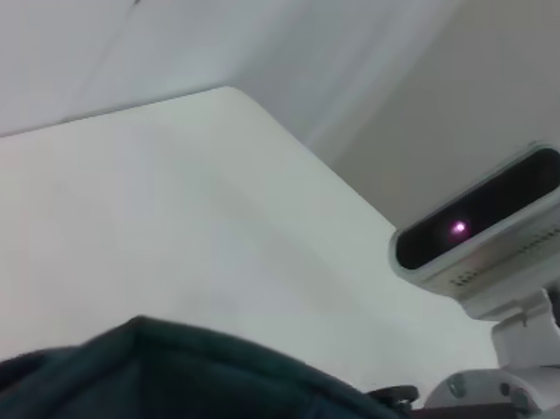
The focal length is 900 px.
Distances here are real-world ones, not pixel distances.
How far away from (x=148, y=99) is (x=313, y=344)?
0.24 m

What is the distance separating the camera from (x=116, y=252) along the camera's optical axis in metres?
0.57

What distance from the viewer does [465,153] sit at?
1563 mm

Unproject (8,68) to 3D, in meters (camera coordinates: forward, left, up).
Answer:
(0.517, 0.154, 0.080)

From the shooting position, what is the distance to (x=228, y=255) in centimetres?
64.6

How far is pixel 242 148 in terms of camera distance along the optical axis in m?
0.78

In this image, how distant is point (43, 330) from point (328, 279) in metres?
0.28

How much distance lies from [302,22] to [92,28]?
36.2 centimetres

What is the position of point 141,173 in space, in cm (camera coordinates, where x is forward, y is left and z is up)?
(65.4, 10.0, 2.6)

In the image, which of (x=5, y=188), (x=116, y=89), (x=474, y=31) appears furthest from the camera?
(x=474, y=31)

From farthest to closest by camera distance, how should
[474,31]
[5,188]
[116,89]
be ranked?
[474,31] > [116,89] > [5,188]

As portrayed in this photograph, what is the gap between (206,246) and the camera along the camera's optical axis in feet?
2.09

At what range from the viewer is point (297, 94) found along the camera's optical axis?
3.543 ft

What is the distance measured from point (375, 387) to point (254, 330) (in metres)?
0.10

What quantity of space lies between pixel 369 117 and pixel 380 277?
0.86 metres

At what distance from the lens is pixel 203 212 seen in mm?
668

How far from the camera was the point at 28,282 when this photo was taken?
19.80 inches

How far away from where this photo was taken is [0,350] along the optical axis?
0.46 metres

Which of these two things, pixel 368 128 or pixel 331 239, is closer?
pixel 331 239

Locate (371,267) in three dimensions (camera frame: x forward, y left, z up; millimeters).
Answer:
(769, -78, -50)

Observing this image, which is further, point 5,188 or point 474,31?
point 474,31

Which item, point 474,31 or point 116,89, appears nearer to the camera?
point 116,89
